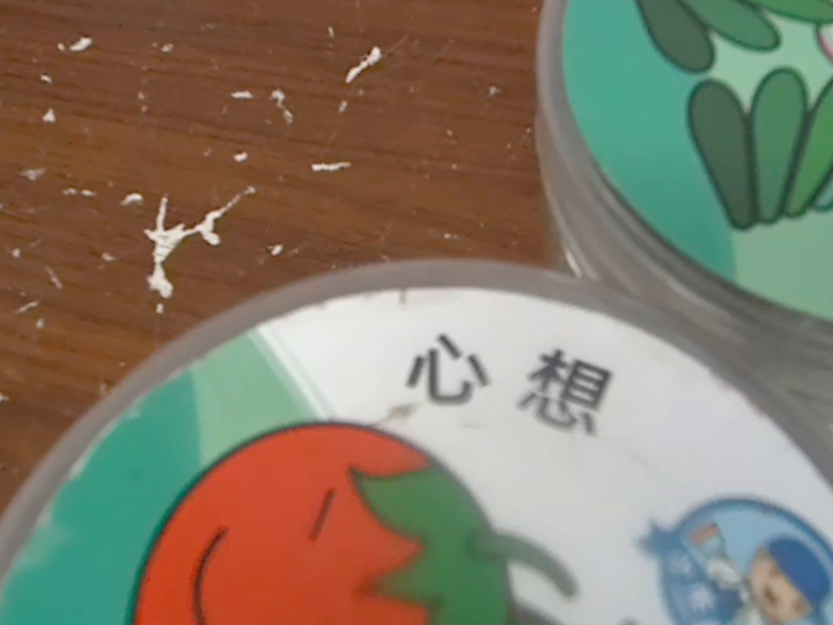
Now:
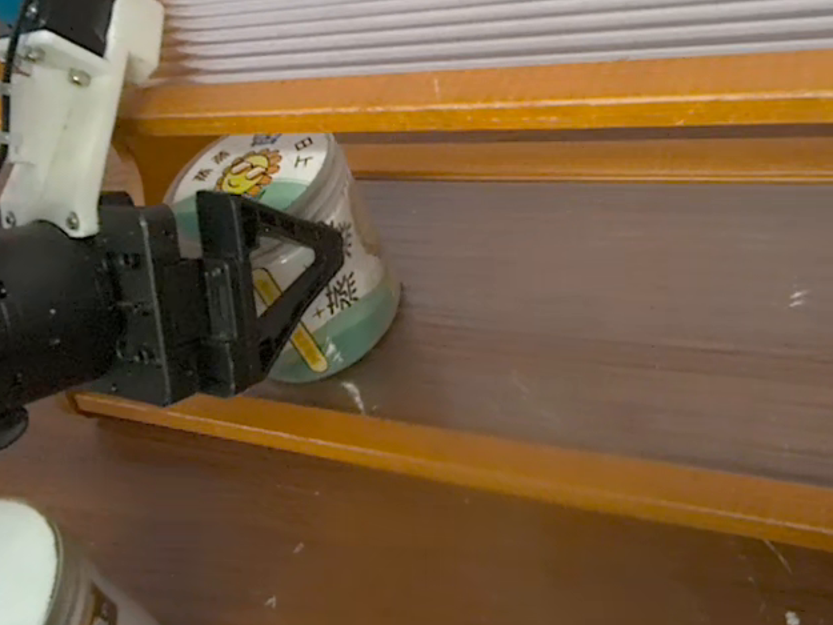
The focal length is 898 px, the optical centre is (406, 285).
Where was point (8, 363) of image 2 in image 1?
moved
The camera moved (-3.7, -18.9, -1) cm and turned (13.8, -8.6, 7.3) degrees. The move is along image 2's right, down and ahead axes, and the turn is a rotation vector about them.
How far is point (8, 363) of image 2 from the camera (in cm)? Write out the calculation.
Match in image 1: it moved, so can't triangulate
Depth ≈ 27.7 cm
